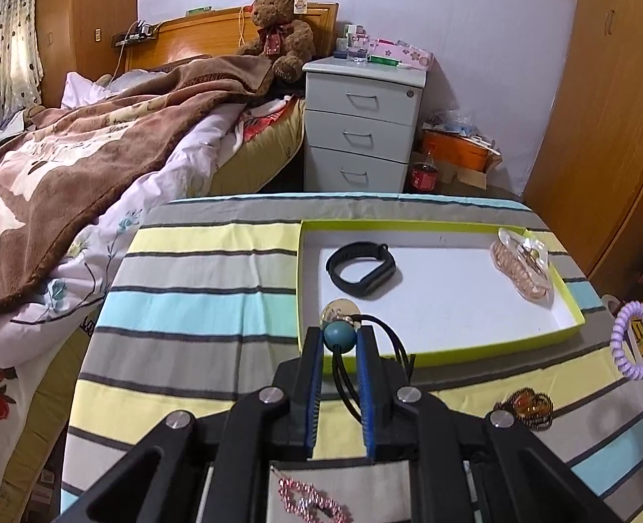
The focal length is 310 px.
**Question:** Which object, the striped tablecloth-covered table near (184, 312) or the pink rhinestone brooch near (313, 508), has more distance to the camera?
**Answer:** the striped tablecloth-covered table

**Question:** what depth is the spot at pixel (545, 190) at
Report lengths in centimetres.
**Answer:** 101.0 cm

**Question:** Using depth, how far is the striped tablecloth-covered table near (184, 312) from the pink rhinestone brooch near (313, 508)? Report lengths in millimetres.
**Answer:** 194 mm

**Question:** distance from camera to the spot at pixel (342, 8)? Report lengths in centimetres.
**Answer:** 104.1 cm

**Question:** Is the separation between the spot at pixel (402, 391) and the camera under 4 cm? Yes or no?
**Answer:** no

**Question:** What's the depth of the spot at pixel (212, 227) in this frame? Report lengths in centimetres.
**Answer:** 34.4 cm

